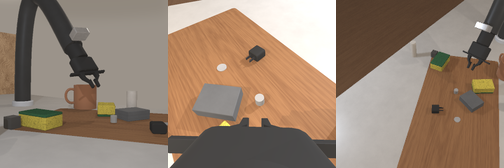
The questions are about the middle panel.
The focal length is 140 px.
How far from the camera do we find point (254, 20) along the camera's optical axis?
458 mm

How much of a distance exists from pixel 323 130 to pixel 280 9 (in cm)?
42.2

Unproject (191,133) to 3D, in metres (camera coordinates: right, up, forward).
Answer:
(-0.112, -0.092, 0.255)

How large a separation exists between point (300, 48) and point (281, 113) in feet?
0.634

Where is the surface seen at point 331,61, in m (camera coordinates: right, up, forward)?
(0.188, 0.054, 0.320)

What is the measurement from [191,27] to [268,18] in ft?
0.865

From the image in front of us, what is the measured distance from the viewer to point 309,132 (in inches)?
9.19

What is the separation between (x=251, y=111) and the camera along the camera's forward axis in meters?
0.268

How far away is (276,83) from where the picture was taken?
29.9 centimetres

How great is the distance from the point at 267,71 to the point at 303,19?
0.786ft

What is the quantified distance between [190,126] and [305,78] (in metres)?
0.257

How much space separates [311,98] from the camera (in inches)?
10.60

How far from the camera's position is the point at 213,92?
269mm

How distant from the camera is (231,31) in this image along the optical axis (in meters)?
0.430

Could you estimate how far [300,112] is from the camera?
255 mm

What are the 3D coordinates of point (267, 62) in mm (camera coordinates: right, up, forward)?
(38, 54, 339)

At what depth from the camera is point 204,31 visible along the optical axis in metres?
0.449
